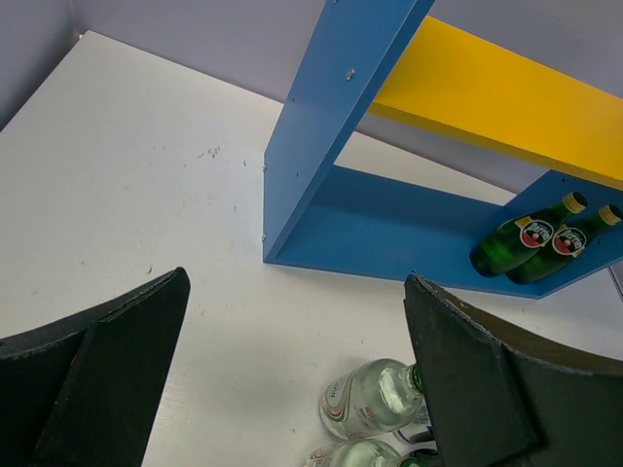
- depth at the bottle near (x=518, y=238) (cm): 56.8
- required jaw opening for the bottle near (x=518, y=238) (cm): 5.0
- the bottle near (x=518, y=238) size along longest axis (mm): 189
